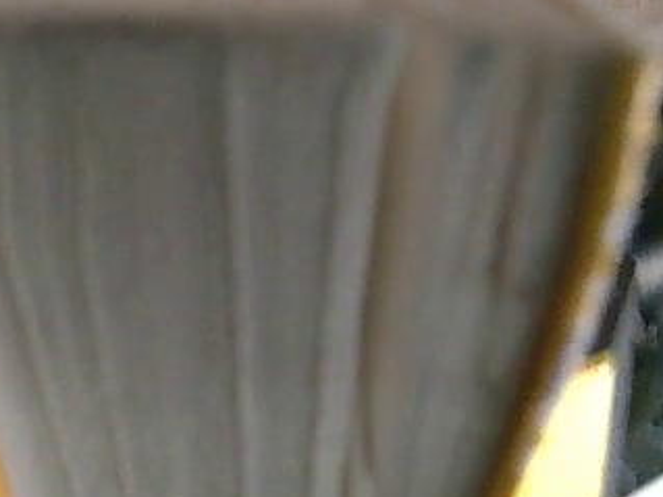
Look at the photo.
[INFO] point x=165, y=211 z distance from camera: 49 millimeters
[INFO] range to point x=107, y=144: 47 millimeters
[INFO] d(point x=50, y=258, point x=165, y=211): 8 millimeters
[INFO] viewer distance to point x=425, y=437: 54 millimeters
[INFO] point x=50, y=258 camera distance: 49 millimeters
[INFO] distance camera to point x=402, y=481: 55 millimeters
